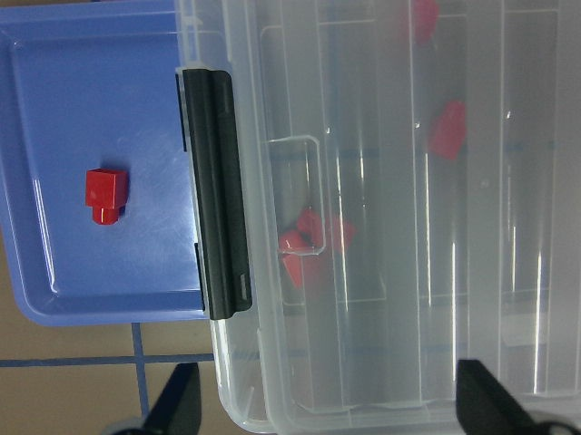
**How far does the spot at pixel (119, 405) lie from the point of view of this shot (cm)? Reply in plain English.**
Close to 51.7 centimetres.

**How far does the spot at pixel (169, 34) lie from the point of view of this shot (cm)? Reply in plain English.**
Close to 43.3 centimetres.

**How far does the spot at pixel (130, 130) lie from the point of view of this shot (cm)? Reply in plain English.**
Close to 45.2 centimetres.

**How far does the spot at pixel (108, 236) lie from the point of view of this shot (cm)? Reply in plain English.**
Close to 47.4 centimetres.

